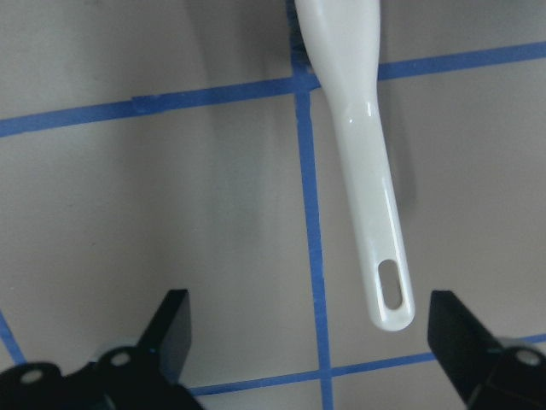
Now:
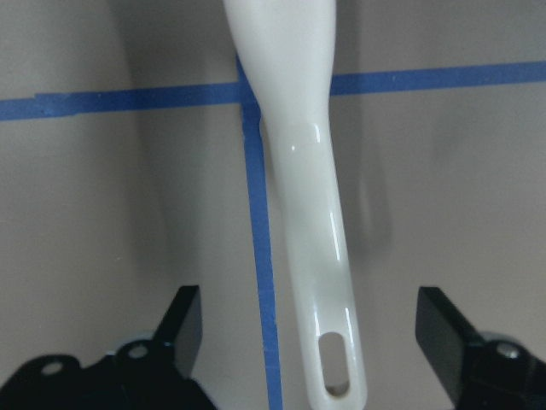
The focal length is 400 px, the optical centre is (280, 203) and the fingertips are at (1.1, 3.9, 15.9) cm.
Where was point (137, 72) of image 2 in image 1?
[213, 73]
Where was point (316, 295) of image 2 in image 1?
[373, 234]
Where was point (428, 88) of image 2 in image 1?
[442, 71]
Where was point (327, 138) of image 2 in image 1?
[375, 113]
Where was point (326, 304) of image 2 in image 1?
[381, 240]
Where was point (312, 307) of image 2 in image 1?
[371, 242]
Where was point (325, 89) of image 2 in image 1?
[373, 76]
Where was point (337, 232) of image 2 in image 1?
[386, 186]
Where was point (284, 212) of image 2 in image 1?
[345, 172]
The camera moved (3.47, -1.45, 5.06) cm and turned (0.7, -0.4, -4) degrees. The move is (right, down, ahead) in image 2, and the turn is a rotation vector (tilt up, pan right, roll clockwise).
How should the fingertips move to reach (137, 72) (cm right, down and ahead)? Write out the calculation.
Same point in image 1: (213, 73)
Lens distortion: small
Without the rotation = (213, 73) rotated by (-0.7, 0.4, 4) degrees = (225, 74)
Parallax in x = 225 − 137 = 88 px
Pixels from centre = 225 − 280 = -55 px
Depth = (focal length × move right − pixels from centre × move ahead) ÷ parallax = (400 × 3.47 − (-55) × 5.06) ÷ 88 = (1388 − (-278.3)) ÷ 88 = 1666.3 ÷ 88 = 18.9 cm
Right of the camera = (x − centre x) × depth ÷ focal length = (137 − 280) × 18.9 ÷ 400 = -6.8 cm
Down from the camera = (y − centre y) × depth ÷ focal length = (72 − 203) × 18.9 ÷ 400 = -6.2 cm
From the fingertips = (right, down, depth) − fingertips = (-6.8, -6.2, 18.9) − (1.1, 3.9, 15.9) = (-7.9, -10.1, 3.0) cm
Would the fingertips close on that exact spot? no
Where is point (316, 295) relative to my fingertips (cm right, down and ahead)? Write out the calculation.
Same point in image 1: (373, 234)
Lens distortion: small
Without the rotation = (373, 234) rotated by (-0.7, 0.4, 4) degrees = (373, 246)
Parallax in x = 373 − 316 = 57 px
Pixels from centre = 373 − 280 = 93 px
Depth = (focal length × move right − pixels from centre × move ahead) ÷ parallax = (400 × 3.47 − 93 × 5.06) ÷ 57 = (1388 − 470.58) ÷ 57 = 917.42 ÷ 57 = 16.1 cm
Right of the camera = (x − centre x) × depth ÷ focal length = (316 − 280) × 16.1 ÷ 400 = 1.4 cm
Down from the camera = (y − centre y) × depth ÷ focal length = (295 − 203) × 16.1 ÷ 400 = 3.7 cm
From the fingertips = (right, down, depth) − fingertips = (1.4, 3.7, 16.1) − (1.1, 3.9, 15.9) = (0.3, -0.2, 0.2) cm
Would the fingertips close on that exact spot? yes
